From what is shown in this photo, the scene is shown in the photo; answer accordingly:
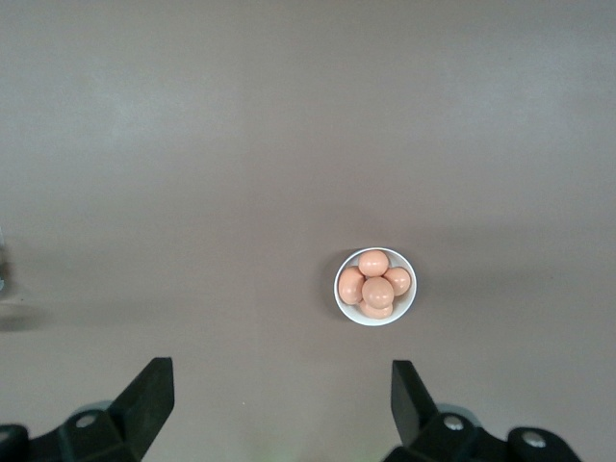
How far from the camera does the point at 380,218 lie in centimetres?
56.0

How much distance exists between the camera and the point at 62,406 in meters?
0.619

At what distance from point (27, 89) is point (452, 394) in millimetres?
798

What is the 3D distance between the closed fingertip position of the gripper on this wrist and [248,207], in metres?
0.412

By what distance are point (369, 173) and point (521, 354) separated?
1.286 feet

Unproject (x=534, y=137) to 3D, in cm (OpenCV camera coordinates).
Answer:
(32.7, -13.9, 53.8)

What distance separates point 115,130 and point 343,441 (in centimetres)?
61.8

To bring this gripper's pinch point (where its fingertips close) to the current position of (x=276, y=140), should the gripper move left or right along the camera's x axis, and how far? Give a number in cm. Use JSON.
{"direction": "left", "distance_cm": 3.8}

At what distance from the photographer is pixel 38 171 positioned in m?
0.542

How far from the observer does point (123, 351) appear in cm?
60.1

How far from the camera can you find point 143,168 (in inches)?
21.36

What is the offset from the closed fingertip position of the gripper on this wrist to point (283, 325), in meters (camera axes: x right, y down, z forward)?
(-0.032, 0.089, 0.431)

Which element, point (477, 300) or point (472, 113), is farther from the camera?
point (477, 300)

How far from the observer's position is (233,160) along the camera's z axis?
54.1cm

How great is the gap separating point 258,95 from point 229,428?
1.780ft

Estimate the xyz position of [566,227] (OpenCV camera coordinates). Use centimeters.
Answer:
(39.2, -0.8, 56.6)

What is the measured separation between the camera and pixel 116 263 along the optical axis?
22.49 inches

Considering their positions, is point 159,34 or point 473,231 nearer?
point 159,34

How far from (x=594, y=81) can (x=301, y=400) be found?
656 millimetres

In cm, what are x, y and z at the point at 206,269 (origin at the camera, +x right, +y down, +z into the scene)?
(-16.0, 5.6, 57.4)

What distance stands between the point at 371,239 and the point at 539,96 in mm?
314

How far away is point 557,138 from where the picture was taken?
0.538 m

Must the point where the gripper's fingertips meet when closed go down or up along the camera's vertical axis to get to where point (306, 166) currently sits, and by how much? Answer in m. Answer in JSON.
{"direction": "up", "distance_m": 0.155}

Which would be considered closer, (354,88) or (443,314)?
(354,88)

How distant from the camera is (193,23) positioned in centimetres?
50.3
